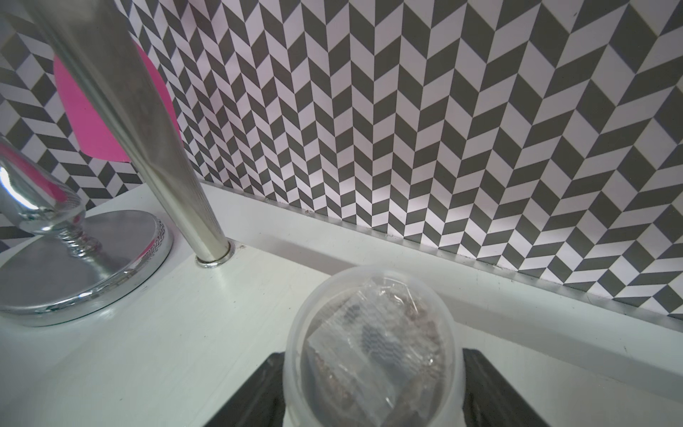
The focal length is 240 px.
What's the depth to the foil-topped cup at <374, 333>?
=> About 92 mm.
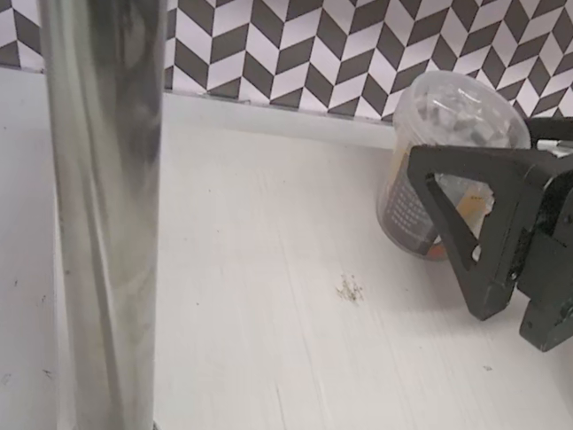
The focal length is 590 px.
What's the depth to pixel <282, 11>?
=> About 487 mm.
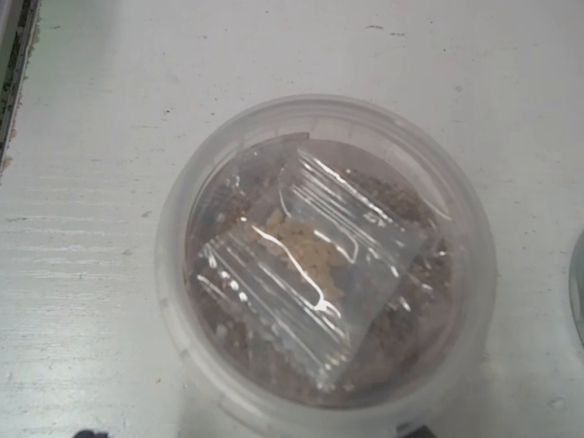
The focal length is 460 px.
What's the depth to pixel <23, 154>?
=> About 157 mm.
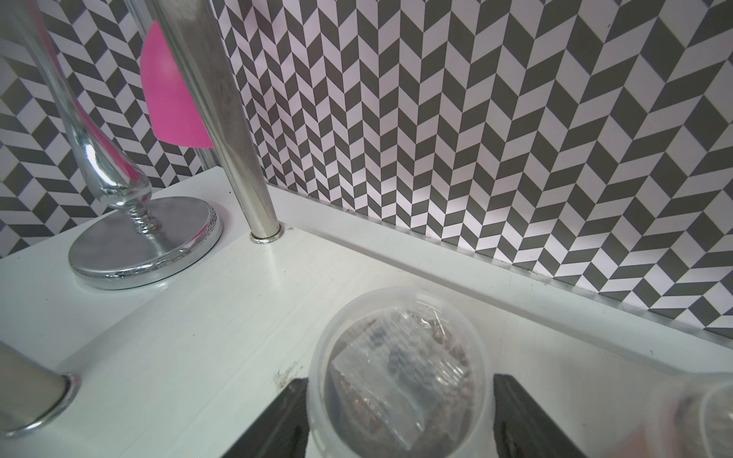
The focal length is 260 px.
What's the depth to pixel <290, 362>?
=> About 157 mm.
